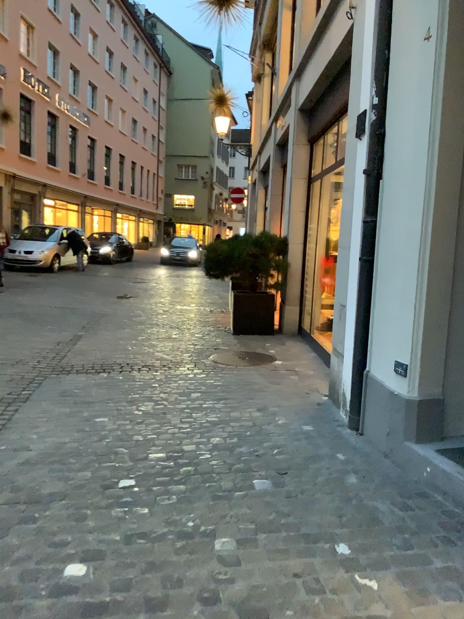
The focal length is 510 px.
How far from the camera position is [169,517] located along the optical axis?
7.75ft

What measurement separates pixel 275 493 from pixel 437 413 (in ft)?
3.43

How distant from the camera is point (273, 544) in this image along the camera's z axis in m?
2.17

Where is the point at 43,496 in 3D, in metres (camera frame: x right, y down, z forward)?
(-0.93, 0.96, 2.56)

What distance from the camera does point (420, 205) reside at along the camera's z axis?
2.77 meters

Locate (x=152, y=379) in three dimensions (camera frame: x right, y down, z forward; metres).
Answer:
(-0.73, 0.71, 4.73)

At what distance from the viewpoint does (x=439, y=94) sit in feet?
8.71

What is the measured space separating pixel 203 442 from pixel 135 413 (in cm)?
75

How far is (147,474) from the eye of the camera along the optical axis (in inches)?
111

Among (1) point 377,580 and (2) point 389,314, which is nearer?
(1) point 377,580

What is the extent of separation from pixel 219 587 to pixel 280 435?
63.1 inches

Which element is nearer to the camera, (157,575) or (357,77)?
(157,575)

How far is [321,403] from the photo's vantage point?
415 centimetres

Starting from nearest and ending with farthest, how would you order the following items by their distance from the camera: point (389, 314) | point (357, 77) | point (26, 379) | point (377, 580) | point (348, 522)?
point (377, 580) < point (348, 522) < point (389, 314) < point (357, 77) < point (26, 379)

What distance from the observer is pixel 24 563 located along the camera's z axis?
2021 millimetres

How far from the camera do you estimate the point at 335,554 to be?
2107 mm

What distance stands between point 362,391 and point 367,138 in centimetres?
173

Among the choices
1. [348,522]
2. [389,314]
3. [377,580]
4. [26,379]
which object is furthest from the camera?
[26,379]

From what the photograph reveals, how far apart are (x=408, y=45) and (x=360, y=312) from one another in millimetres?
1700

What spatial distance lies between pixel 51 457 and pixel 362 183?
2.72m

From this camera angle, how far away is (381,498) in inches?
102

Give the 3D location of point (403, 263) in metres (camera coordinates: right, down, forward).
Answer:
(1.01, -0.23, 2.99)

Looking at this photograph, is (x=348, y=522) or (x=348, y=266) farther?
(x=348, y=266)
